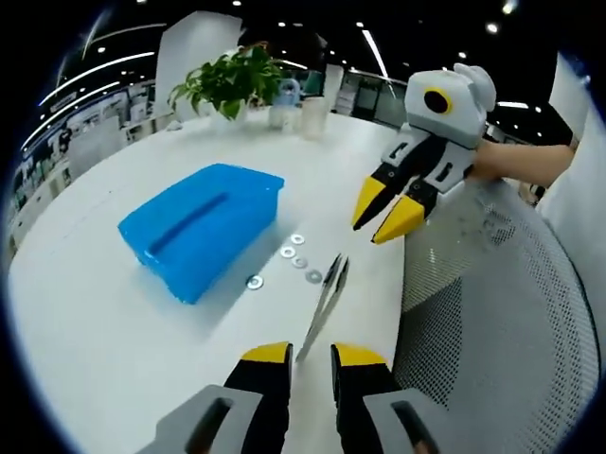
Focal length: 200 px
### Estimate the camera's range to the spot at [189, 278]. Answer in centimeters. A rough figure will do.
14 centimeters.

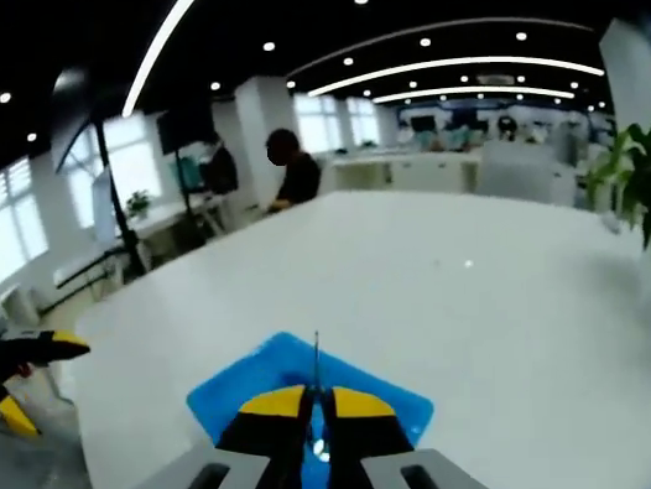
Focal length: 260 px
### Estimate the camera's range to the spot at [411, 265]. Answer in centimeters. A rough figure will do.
45 centimeters.

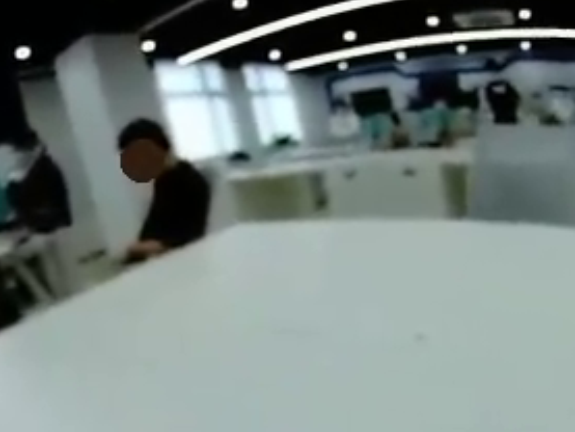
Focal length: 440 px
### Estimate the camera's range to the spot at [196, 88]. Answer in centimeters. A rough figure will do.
540 centimeters.

